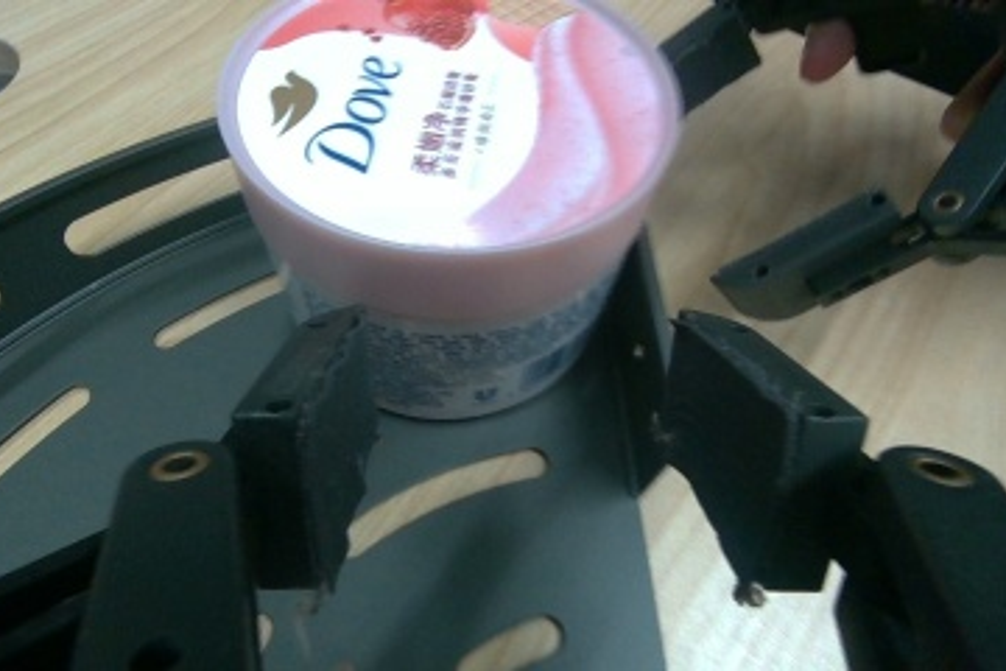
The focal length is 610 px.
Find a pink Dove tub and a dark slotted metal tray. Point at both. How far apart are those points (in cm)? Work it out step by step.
Pink Dove tub: at (448, 130), depth: about 12.0 cm
Dark slotted metal tray: at (526, 552), depth: about 14.6 cm
Gap in the image plane: about 9.5 cm
Depth gap = 14.6 - 12.0 = 2.6 cm
Total distance = sqrt(gap in the image plane^2 + depth gap^2) = sqrt(9.5^2 + 2.6^2) = 9.8 cm
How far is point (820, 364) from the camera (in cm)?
18.1
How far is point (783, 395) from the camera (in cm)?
7.5
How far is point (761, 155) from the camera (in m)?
0.230
